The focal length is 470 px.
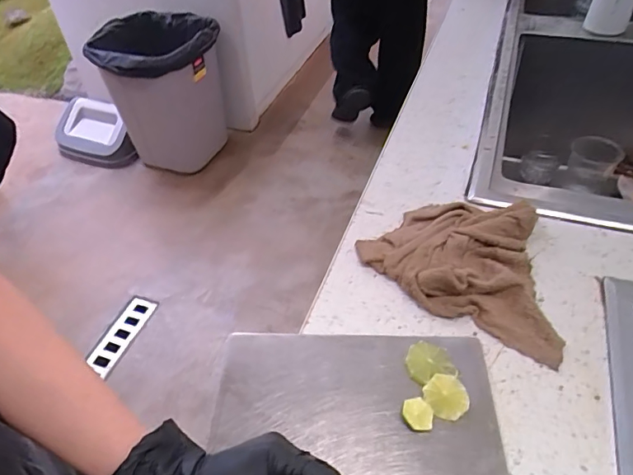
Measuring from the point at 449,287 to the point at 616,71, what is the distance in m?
0.776

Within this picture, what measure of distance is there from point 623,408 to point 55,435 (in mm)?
412

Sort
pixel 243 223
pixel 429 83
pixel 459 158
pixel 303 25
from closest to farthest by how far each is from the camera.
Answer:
pixel 459 158 < pixel 429 83 < pixel 243 223 < pixel 303 25

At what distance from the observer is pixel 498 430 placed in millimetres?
365

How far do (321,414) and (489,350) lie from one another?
0.161 meters

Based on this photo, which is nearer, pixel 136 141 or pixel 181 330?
pixel 181 330

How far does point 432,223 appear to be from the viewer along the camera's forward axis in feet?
1.685

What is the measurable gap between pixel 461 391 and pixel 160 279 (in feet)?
4.203

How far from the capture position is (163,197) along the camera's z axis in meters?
1.844

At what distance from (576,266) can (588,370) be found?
0.391ft

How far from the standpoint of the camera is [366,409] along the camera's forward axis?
15.05 inches

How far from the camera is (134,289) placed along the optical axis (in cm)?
148.9

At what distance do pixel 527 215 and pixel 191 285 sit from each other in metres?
1.145

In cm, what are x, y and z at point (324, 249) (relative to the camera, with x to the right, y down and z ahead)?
(2.5, 3.8, 151.4)

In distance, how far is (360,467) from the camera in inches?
13.89

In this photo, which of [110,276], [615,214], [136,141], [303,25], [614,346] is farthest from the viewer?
[303,25]

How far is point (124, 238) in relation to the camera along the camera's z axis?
1.648m

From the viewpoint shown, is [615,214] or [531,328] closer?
[531,328]

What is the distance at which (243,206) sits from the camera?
1751mm

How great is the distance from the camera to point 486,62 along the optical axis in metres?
0.790

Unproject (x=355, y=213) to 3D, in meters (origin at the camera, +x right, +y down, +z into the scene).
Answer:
(0.046, -0.029, 0.558)

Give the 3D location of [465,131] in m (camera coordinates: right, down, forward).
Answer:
(0.208, -0.148, 0.659)
